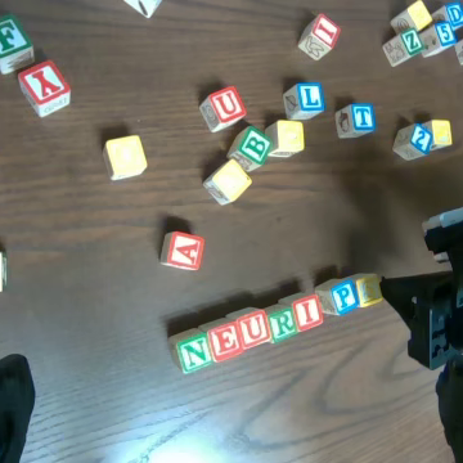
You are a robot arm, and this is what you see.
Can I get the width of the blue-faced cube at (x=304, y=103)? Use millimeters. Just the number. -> 42
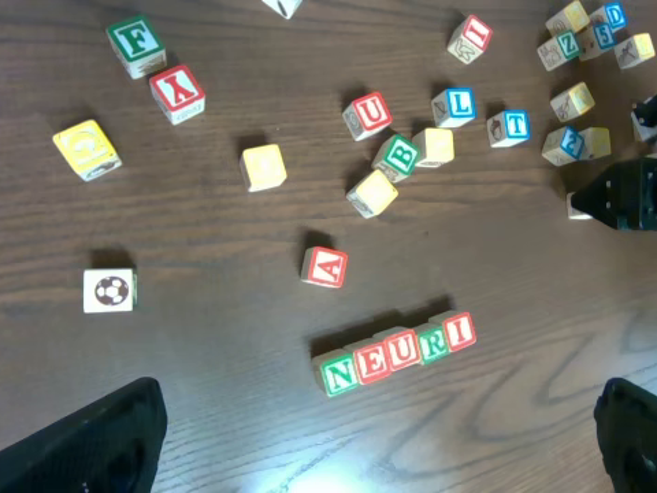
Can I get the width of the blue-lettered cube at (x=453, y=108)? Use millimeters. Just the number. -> 42
